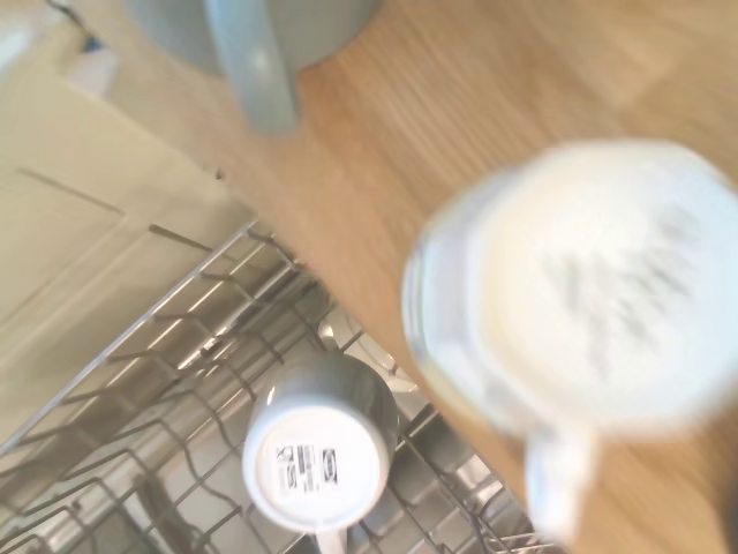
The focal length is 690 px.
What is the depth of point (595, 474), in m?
0.21
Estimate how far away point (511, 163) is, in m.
0.22
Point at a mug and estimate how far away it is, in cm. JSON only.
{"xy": [324, 427], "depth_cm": 42.1}
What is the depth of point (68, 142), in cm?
34.4
